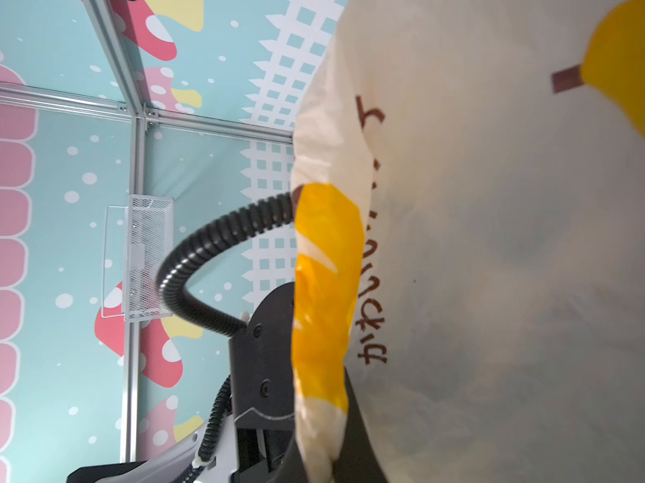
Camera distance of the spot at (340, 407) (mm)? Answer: 71 millimeters.
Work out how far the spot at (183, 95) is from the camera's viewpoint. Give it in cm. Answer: 69.4 centimeters.
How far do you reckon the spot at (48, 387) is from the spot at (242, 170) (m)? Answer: 0.652 meters.
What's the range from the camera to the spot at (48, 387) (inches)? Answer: 24.6 inches.
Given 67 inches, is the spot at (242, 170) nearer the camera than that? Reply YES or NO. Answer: YES.
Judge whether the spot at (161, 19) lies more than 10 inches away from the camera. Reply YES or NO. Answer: YES.
